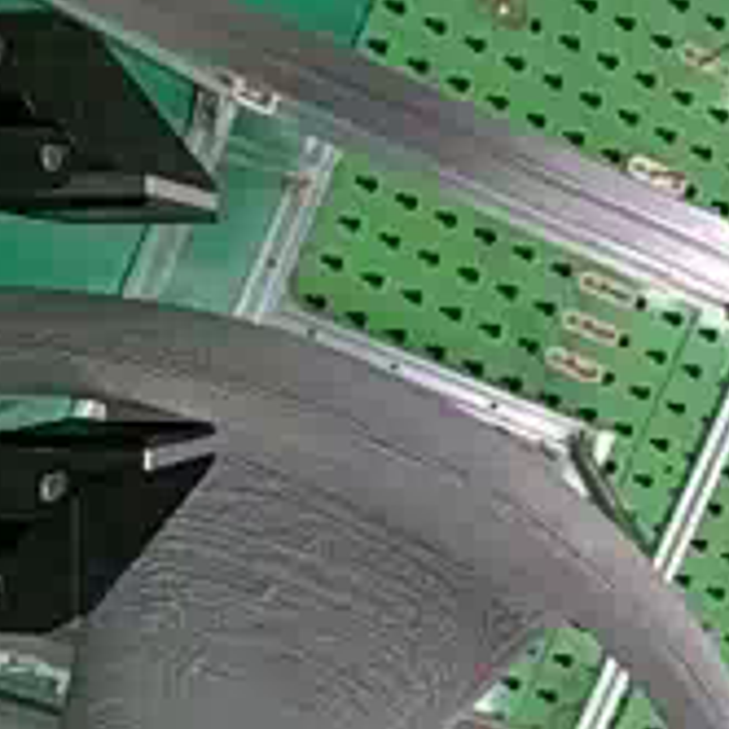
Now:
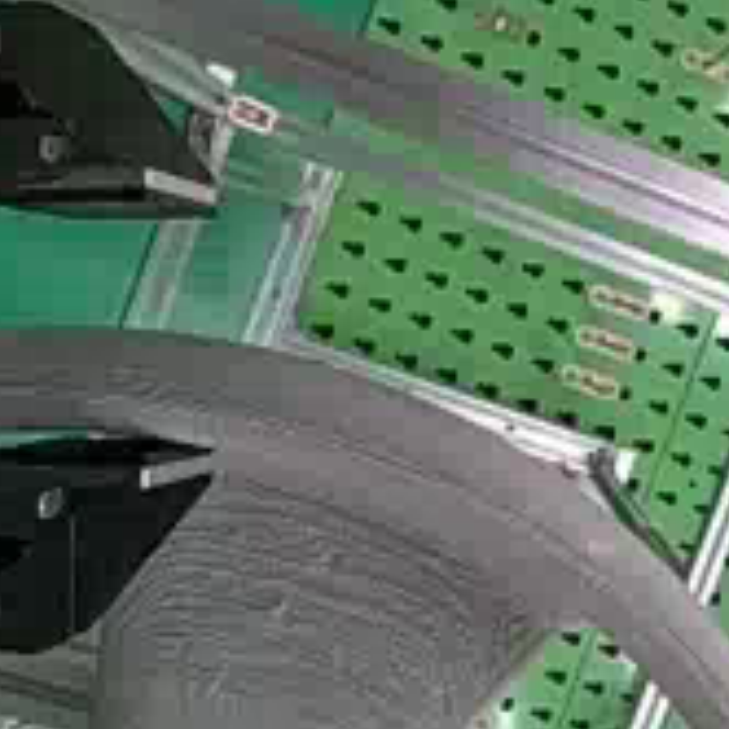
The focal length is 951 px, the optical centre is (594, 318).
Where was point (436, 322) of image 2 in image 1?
[427, 299]
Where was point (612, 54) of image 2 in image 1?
[612, 45]
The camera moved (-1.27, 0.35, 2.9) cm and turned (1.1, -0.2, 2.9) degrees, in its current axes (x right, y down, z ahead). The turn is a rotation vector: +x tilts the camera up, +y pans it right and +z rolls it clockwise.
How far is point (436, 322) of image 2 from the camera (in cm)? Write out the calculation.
In image 1: (427, 299)
Lens distortion: small
Without the rotation = (427, 299) rotated by (-1.1, 0.2, -2.9) degrees = (430, 326)
Parallax in x = 430 - 436 = -6 px, too small to triangulate
Estimated depth ≈ 109.5 cm
